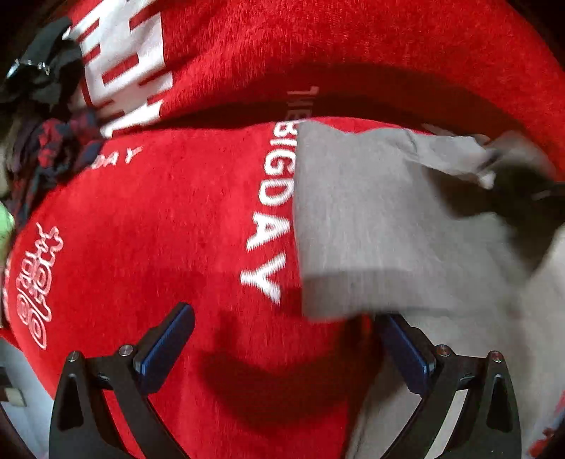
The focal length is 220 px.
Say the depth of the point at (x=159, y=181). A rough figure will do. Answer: ~23 centimetres
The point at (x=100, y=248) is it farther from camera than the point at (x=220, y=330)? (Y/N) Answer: Y
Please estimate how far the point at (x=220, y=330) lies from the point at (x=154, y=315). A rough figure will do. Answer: ~7 centimetres
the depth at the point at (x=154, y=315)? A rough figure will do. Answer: ~17 centimetres
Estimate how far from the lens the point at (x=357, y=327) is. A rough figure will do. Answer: ~15 centimetres
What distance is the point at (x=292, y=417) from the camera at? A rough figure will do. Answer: ~13 centimetres
